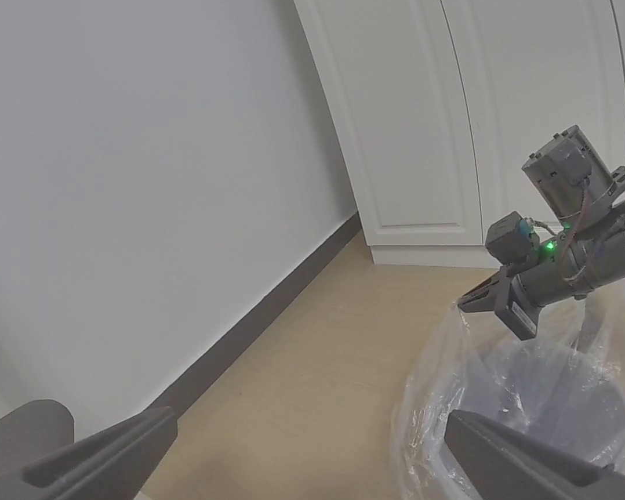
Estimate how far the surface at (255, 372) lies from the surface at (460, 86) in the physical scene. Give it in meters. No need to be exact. 0.93 meters
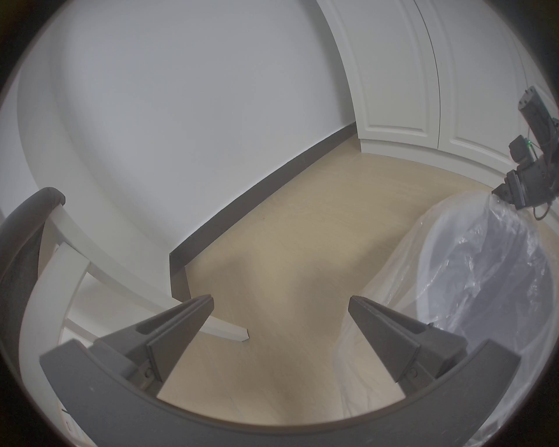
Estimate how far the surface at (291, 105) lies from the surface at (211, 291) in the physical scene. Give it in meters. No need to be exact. 0.86 meters
